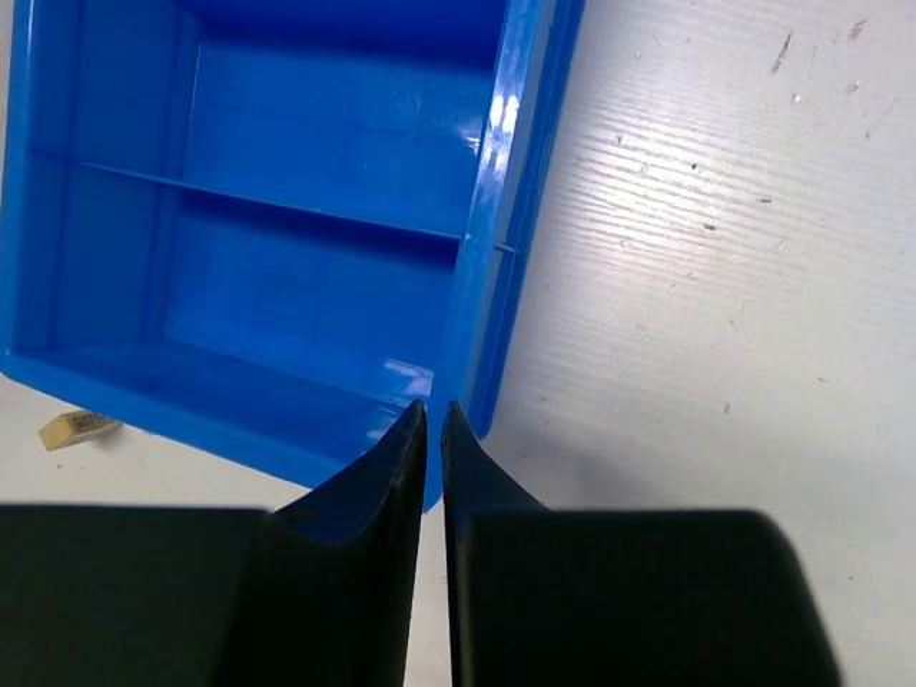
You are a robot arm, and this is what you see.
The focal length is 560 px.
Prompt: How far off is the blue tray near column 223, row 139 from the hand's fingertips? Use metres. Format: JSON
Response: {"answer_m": 0.208}

